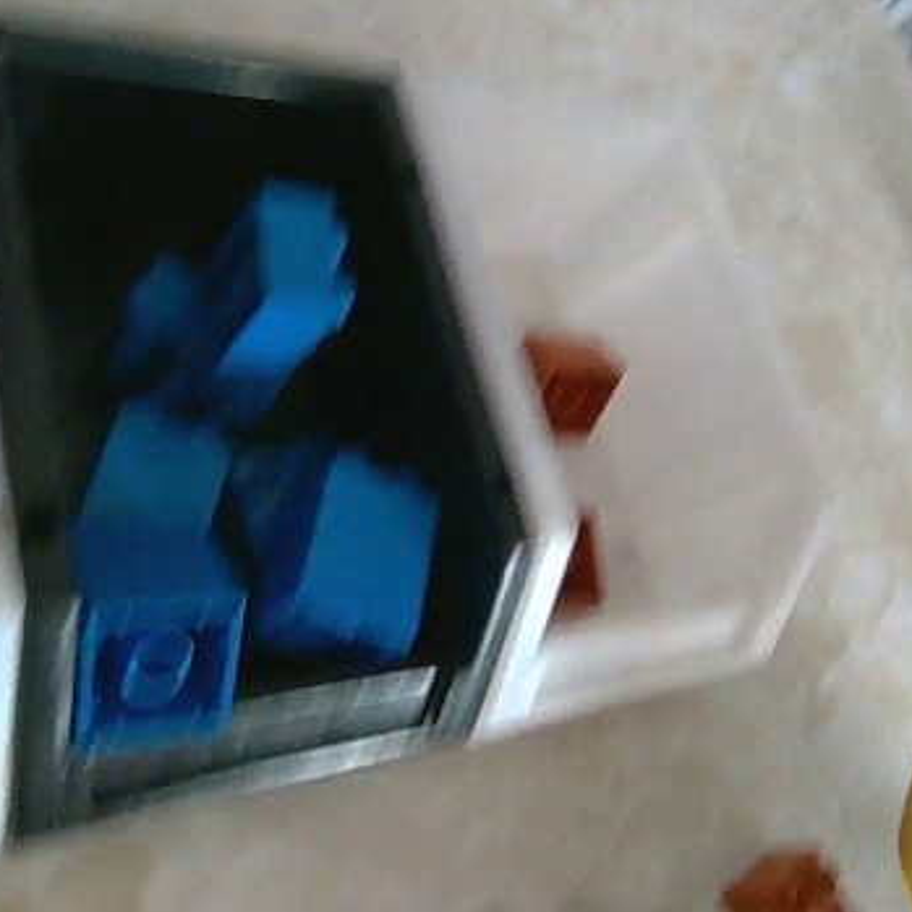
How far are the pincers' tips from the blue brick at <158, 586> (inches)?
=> 5.0 in, roughly.
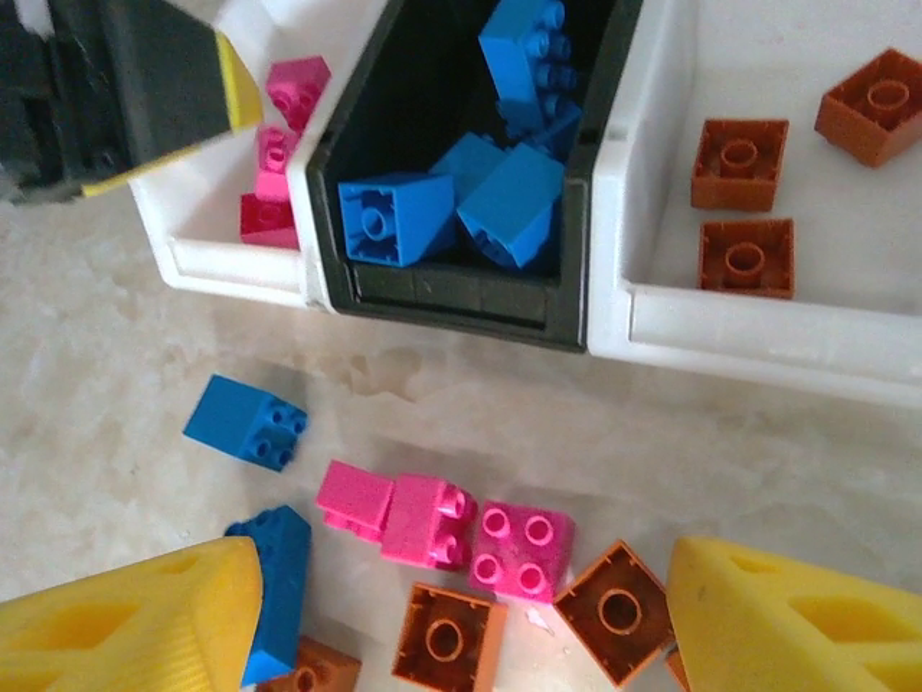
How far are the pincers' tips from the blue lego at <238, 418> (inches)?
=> 7.5 in, roughly.
